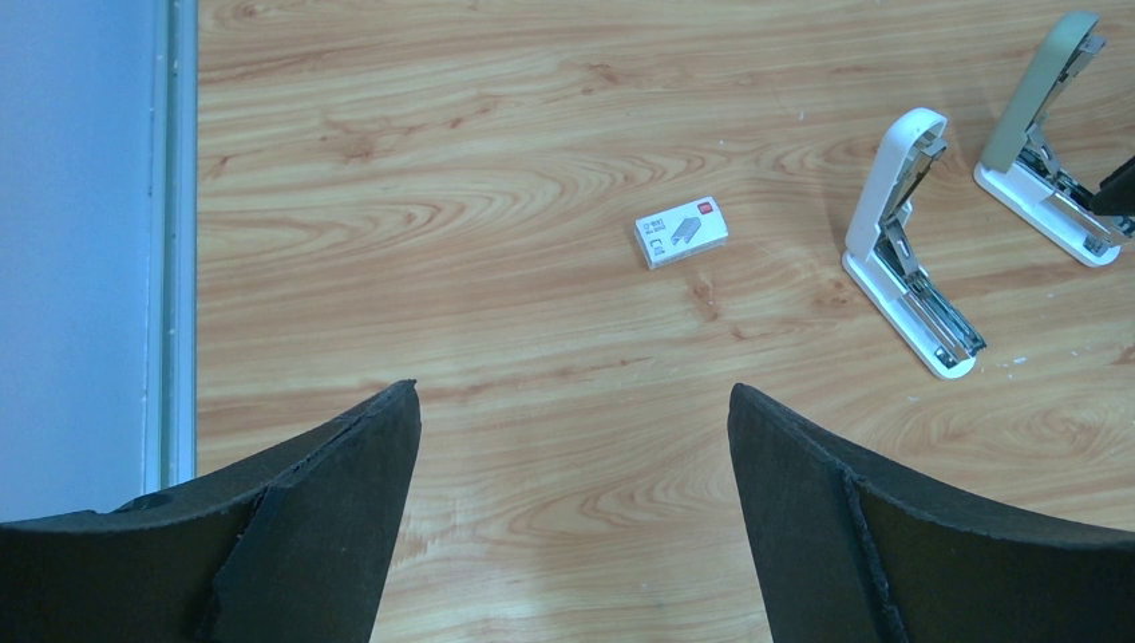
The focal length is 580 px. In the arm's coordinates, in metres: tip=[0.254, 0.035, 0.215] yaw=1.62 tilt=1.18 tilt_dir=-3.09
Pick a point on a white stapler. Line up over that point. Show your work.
White stapler: pixel (885, 268)
Where the gripper would land: (574, 456)
Offset right in the picture ≈ 0.193 m
Offset up in the picture ≈ 0.115 m
Picture right, in the arm's axes = (cos(yaw), sin(yaw)) = (cos(1.62), sin(1.62)) = (-0.049, 0.999)
Picture up, in the arm's axes = (-sin(yaw), cos(yaw)) = (-0.999, -0.049)
Move = offset right * picture right + offset up * picture up = 0.193 * (-0.049, 0.999) + 0.115 * (-0.999, -0.049) = (-0.124, 0.187) m
Goal = tip + move = (0.254, 0.035) + (-0.124, 0.187) = (0.130, 0.222) m
Length of the move = sqrt((-0.124)^2 + 0.187^2) = 0.224 m
Already lined up (within 0.02 m)? 0.224 >= 0.02, so no
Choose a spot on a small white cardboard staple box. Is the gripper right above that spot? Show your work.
Small white cardboard staple box: pixel (683, 231)
Where the gripper would land: (574, 456)
Offset right in the picture ≈ 0.068 m
Offset up in the picture ≈ 0.141 m
Picture right, in the arm's axes = (cos(yaw), sin(yaw)) = (cos(1.62), sin(1.62)) = (-0.049, 0.999)
Picture up, in the arm's axes = (-sin(yaw), cos(yaw)) = (-0.999, -0.049)
Move = offset right * picture right + offset up * picture up = 0.068 * (-0.049, 0.999) + 0.141 * (-0.999, -0.049) = (-0.144, 0.061) m
Goal = tip + move = (0.254, 0.035) + (-0.144, 0.061) = (0.110, 0.096) m
Length of the move = sqrt((-0.144)^2 + 0.061^2) = 0.156 m
Lined up (within 0.02 m)? 0.156 >= 0.02, so no
